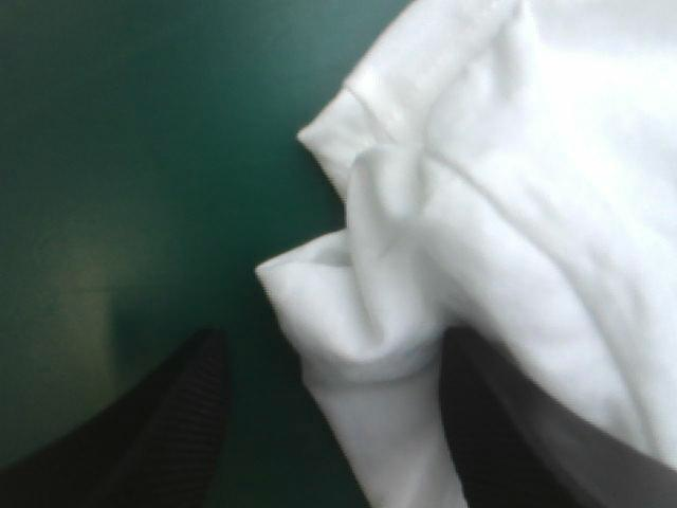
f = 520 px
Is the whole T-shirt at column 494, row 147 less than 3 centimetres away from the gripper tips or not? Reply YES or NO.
NO
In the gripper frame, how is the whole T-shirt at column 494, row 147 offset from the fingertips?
right: 3.3 centimetres, up: 4.8 centimetres, forward: 1.1 centimetres
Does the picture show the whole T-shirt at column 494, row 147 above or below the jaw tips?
above
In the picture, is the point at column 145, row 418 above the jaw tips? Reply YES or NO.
NO
